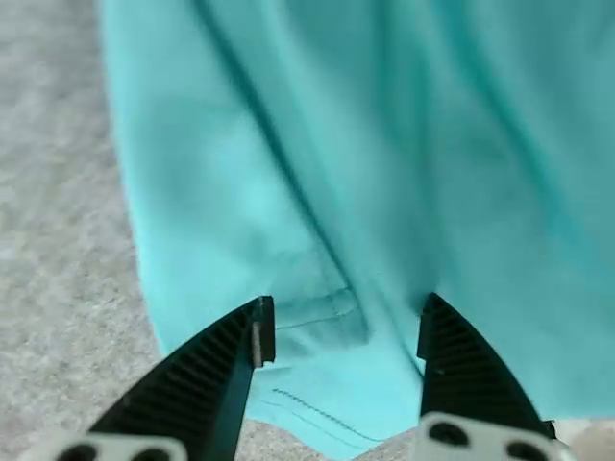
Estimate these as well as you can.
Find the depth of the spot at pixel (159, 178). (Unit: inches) about 5.1 inches
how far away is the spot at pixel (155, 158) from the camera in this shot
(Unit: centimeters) about 12.8 centimeters
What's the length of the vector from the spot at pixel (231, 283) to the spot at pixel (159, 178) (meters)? about 0.041 meters
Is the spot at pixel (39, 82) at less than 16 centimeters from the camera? yes
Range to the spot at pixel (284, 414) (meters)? about 0.188 meters
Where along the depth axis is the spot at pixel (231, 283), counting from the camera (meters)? about 0.145 meters
